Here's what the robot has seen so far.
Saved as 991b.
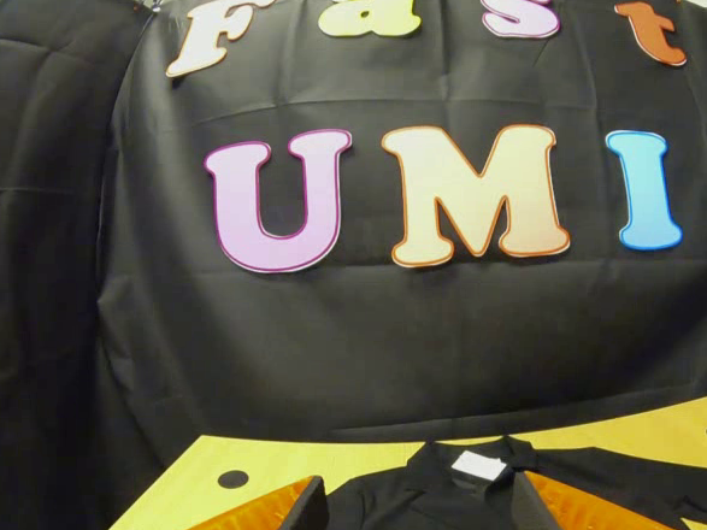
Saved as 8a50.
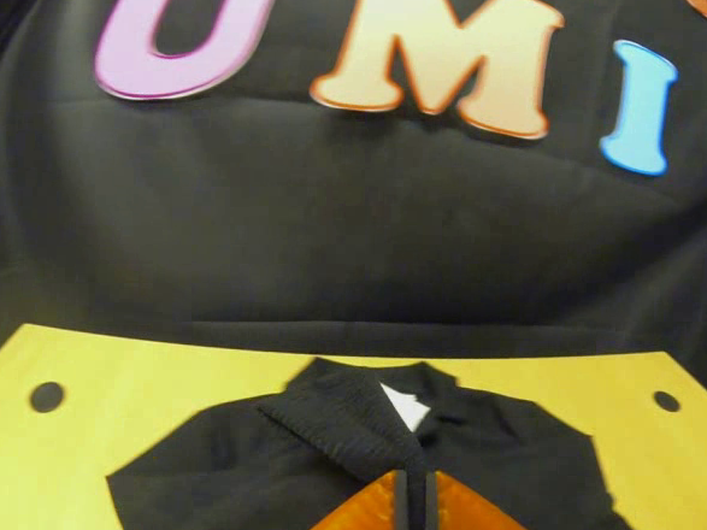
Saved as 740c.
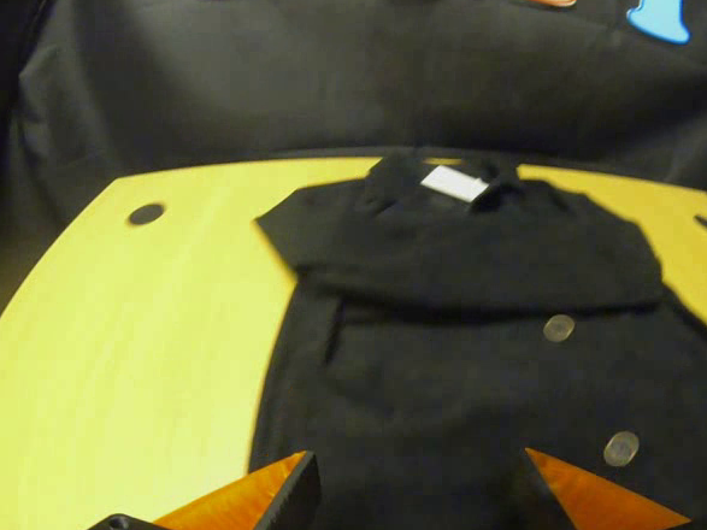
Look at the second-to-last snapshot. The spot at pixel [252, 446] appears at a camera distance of 29 centimetres.
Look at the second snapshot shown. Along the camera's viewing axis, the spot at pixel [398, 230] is 54 centimetres out.
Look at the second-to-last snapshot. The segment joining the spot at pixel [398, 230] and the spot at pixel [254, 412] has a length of 34 centimetres.
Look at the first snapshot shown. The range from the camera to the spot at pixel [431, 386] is 68 centimetres.
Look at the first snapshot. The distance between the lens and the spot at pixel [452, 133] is 68 centimetres.
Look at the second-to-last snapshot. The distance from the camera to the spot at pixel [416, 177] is 51 centimetres.
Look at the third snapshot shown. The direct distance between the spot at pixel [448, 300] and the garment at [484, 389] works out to 7 centimetres.
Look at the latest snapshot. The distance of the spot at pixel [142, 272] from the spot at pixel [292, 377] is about 21 centimetres.
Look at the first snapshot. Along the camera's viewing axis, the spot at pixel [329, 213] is 70 centimetres out.
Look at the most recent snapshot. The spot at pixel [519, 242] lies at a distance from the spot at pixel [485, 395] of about 17 centimetres.
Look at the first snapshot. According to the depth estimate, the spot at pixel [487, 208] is 66 centimetres from the camera.
